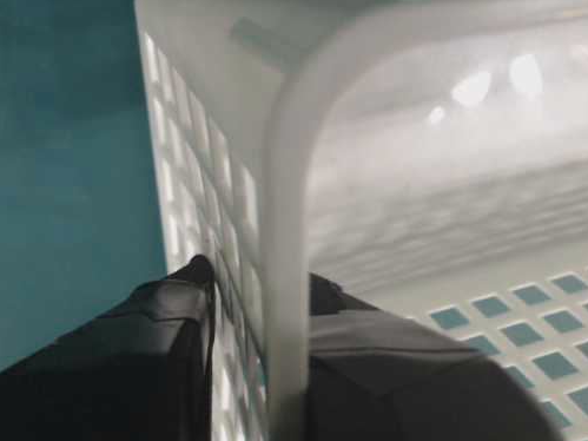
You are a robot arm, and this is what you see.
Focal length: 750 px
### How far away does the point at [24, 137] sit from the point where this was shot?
The estimated depth of the point at [24, 137] from the camera is 20.0 cm.

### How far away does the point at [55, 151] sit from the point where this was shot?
The estimated depth of the point at [55, 151] from the camera is 20.4 cm.

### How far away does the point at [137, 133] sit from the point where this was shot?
The estimated depth of the point at [137, 133] from the camera is 21.5 cm.

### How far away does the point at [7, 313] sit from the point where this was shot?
The estimated depth of the point at [7, 313] from the camera is 21.6 cm.

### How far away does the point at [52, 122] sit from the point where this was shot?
The estimated depth of the point at [52, 122] from the camera is 20.2 cm.

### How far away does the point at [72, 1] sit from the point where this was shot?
The estimated depth of the point at [72, 1] from the camera is 19.4 cm.

